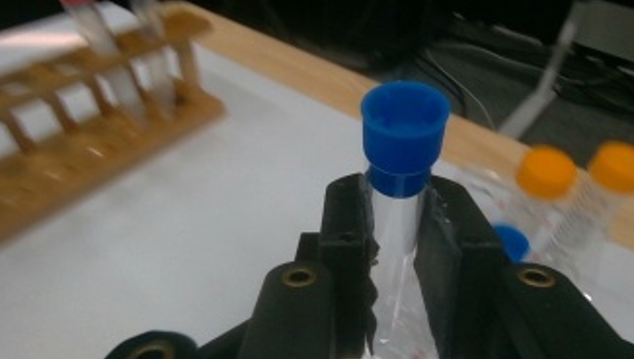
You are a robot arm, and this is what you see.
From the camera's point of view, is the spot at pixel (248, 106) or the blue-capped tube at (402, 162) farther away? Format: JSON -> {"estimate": "spot at pixel (248, 106)"}
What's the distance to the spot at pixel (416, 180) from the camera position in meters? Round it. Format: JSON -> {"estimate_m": 0.08}
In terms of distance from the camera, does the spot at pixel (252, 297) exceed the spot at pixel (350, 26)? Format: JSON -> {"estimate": false}
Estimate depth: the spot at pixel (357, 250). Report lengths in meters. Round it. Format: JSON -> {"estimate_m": 0.07}
